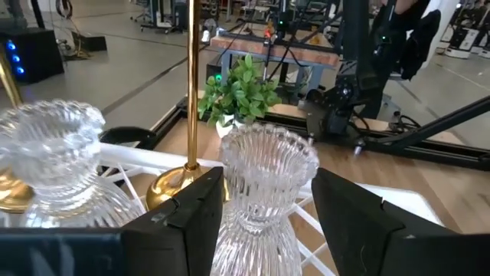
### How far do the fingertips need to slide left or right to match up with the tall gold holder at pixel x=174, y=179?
Left 0.067 m

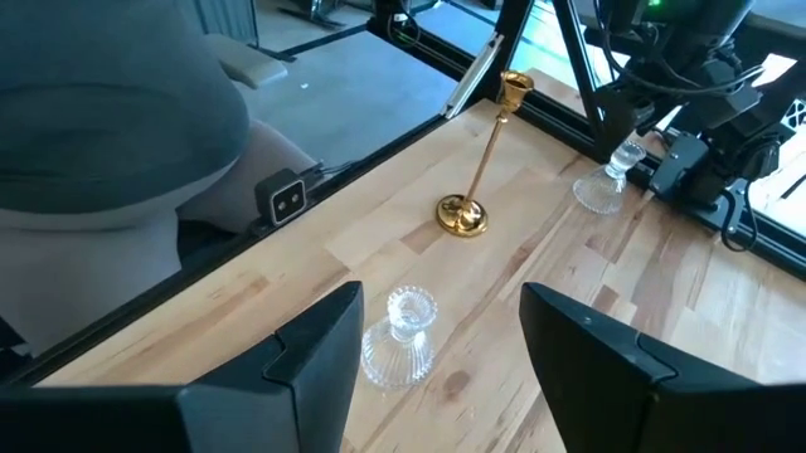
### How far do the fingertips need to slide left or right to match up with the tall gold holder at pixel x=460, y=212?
Right 0.050 m

